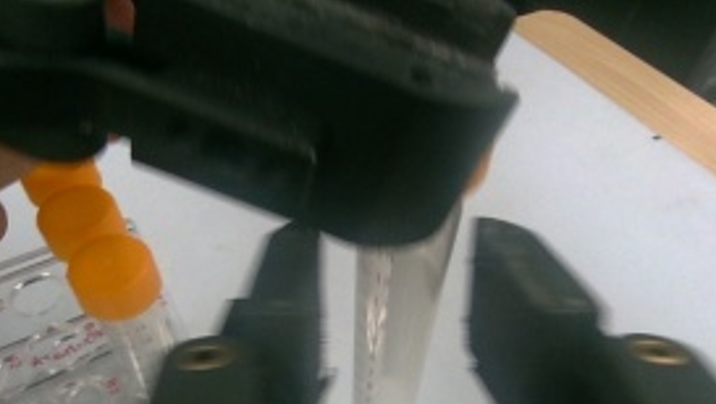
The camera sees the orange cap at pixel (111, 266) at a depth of 14cm.
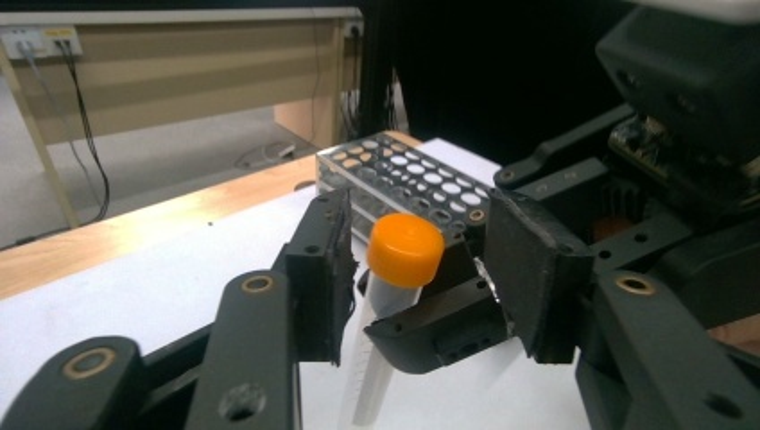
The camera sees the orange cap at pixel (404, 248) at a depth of 11cm.
